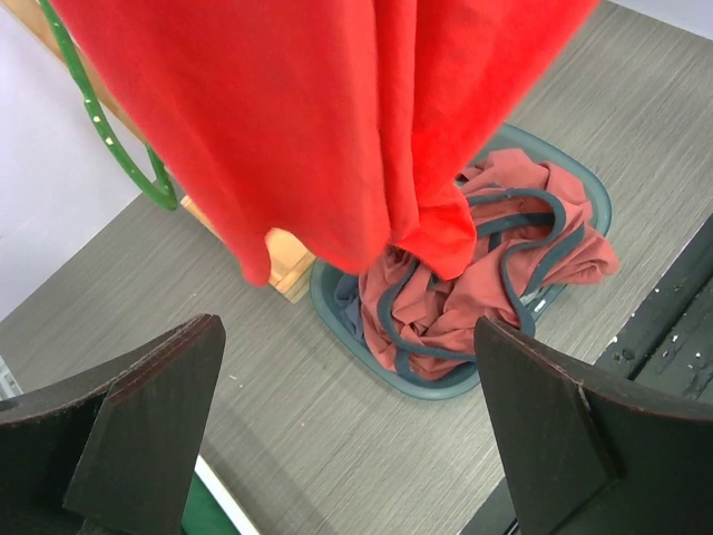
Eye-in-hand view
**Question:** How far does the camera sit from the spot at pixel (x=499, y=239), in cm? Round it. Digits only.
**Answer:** 49

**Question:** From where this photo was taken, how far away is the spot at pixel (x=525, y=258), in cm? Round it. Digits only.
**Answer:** 46

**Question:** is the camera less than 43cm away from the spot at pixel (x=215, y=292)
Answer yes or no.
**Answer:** no

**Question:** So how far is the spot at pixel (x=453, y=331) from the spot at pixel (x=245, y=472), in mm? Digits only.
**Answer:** 319

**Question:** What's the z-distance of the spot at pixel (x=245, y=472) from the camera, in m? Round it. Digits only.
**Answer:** 0.55

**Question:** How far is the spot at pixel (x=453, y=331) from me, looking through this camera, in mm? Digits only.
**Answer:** 466

